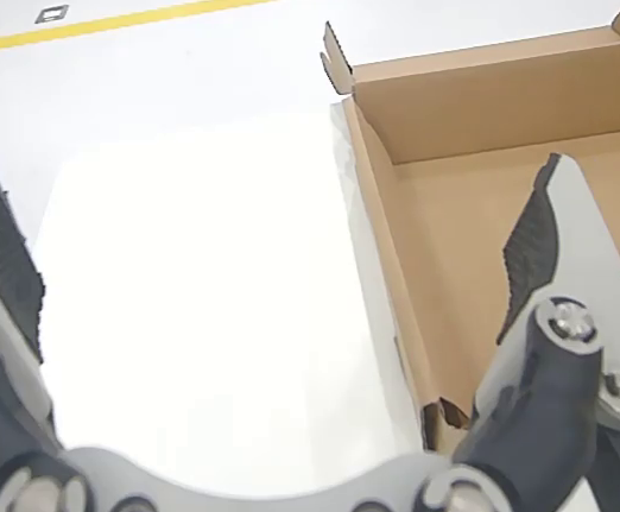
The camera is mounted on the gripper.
Q1. Estimate the distance from the camera to pixel <442, 90>. I need it in metres.
A1. Roughly 0.393 meters.

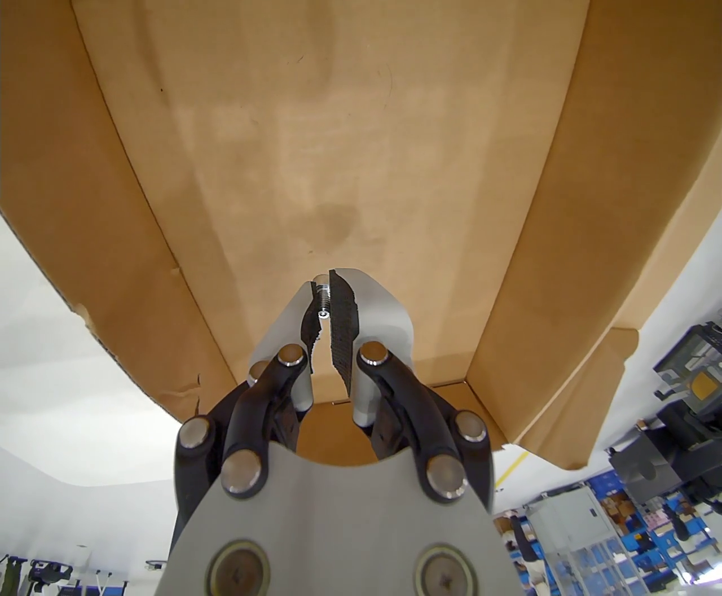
Q2. Estimate the distance from the camera to pixel <182, 114>. I need it in metres.
A2. Roughly 0.108 meters.

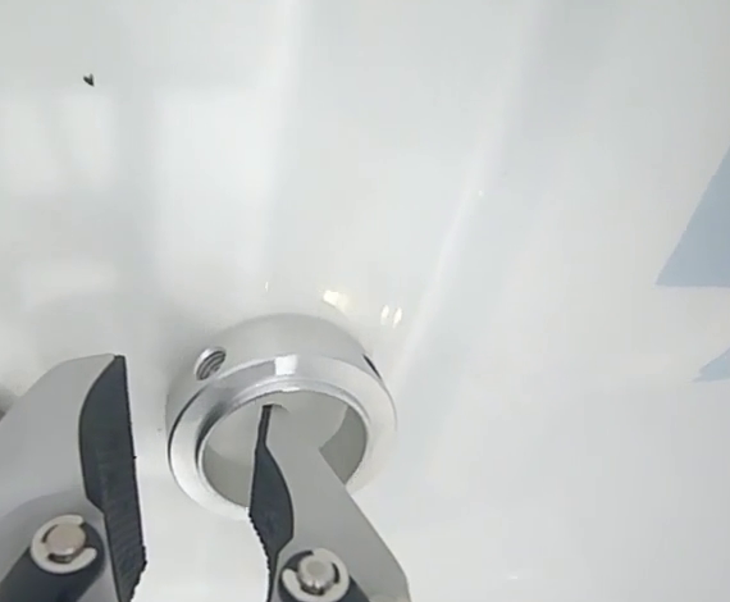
Q3. Estimate the distance from the camera to pixel <350, 39>. I need it in metres.
A3. Roughly 0.108 meters.

